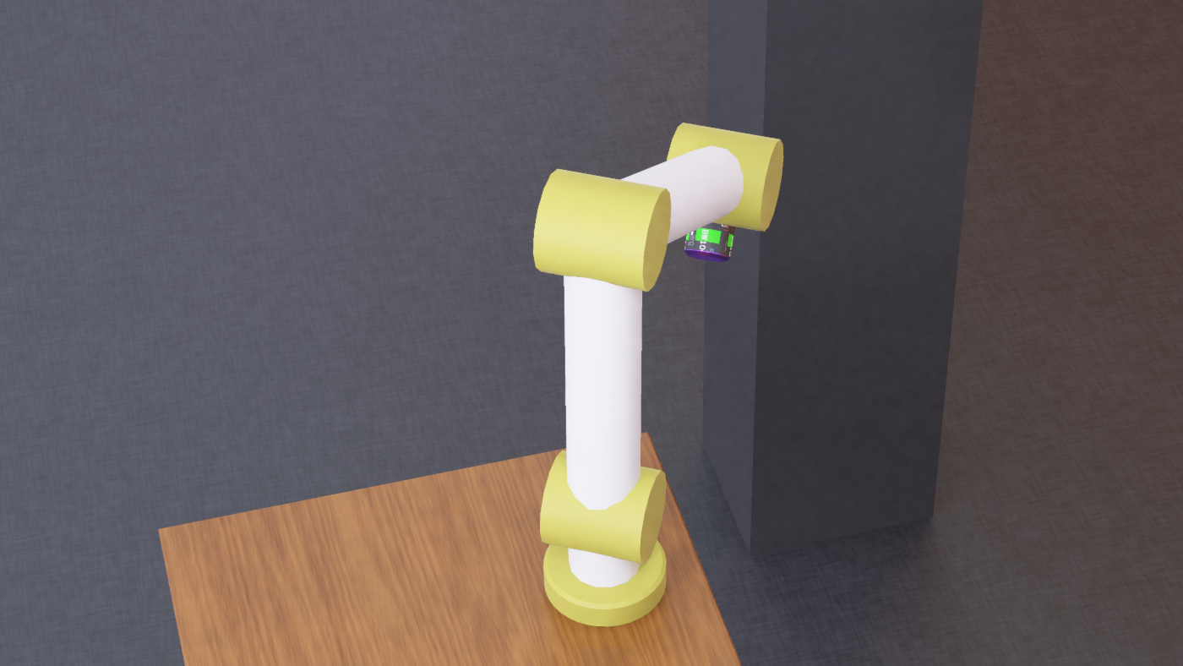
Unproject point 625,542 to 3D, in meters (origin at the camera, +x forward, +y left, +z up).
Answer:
(2.734, -0.035, -0.214)

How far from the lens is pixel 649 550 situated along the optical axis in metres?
2.782

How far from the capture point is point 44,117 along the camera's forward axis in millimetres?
5008

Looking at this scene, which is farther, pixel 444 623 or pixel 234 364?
pixel 234 364

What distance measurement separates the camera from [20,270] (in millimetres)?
4686

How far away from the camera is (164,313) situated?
4594mm

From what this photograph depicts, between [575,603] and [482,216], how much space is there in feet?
6.693

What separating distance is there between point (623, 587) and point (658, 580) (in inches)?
1.55

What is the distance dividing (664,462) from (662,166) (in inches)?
65.41

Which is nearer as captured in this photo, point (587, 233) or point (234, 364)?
point (587, 233)

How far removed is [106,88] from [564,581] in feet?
8.304

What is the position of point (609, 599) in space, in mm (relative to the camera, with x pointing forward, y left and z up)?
(2796, -19, -279)

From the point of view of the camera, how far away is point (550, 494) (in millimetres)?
2744

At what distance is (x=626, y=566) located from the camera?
2.798 m

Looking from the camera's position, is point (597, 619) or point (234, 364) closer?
point (597, 619)

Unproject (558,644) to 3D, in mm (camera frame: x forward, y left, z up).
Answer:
(2797, 34, -326)

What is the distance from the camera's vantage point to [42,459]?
14.232ft

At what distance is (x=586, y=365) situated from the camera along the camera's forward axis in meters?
2.612

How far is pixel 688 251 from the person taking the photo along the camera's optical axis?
9.984 feet

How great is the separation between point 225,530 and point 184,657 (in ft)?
0.598

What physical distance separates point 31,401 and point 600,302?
210.7 cm

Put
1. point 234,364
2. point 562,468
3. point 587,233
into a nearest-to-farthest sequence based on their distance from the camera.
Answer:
point 587,233
point 562,468
point 234,364

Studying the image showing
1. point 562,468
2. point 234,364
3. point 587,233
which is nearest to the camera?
point 587,233
